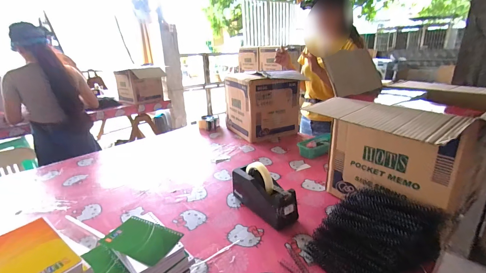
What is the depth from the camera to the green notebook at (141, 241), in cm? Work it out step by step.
Edge pixels: (99, 242), (183, 234)
Actual size across the view: about 15.1 cm
Size in the image = sqrt((183 - 99)^2 + (242 - 234)^2) = 84 px
Focal length: about 250 px
Distance = focal length * actual size / size in the image = 250 * 15.1 / 84 = 44.9 cm
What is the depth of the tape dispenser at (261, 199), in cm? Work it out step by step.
Edge pixels: (234, 169), (296, 220)
Actual size across the view: about 22.1 cm
Size in the image = sqrt((296 - 234)^2 + (220 - 169)^2) = 80 px
Distance = focal length * actual size / size in the image = 250 * 22.1 / 80 = 69.1 cm
